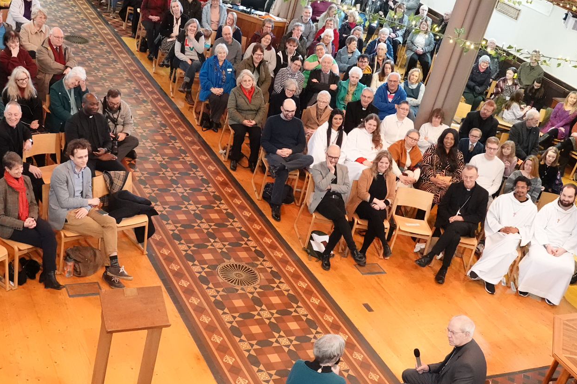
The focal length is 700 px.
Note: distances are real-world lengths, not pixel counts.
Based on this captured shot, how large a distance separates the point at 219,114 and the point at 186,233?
8.24 ft

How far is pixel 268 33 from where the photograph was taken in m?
10.2

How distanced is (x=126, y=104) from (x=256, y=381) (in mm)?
3470

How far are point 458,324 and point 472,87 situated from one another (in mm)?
7866

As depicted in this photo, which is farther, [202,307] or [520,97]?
[520,97]

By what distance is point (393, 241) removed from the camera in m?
7.57

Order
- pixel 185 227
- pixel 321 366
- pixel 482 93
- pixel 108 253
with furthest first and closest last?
1. pixel 482 93
2. pixel 185 227
3. pixel 108 253
4. pixel 321 366

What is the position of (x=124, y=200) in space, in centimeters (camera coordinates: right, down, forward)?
(-152, 8, 640)

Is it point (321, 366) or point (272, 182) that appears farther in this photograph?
point (272, 182)

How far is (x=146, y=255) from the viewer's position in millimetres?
6653

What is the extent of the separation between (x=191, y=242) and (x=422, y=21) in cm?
765

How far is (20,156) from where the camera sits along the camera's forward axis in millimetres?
6492

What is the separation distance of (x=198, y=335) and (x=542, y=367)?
10.5 feet

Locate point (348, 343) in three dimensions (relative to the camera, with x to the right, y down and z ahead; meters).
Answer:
(0.53, 1.35, 6.22)

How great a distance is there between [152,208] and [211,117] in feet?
9.83

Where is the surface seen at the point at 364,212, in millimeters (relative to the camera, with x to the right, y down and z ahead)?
(808, 219, 7521)

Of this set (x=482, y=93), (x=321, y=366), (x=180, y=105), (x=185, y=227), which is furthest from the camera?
(x=482, y=93)

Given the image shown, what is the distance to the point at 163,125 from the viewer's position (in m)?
9.31

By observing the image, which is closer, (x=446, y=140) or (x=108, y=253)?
(x=108, y=253)

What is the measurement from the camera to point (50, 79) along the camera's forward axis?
820 cm

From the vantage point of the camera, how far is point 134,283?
6.20 meters

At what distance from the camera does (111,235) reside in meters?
6.10

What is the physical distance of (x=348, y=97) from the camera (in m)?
9.74
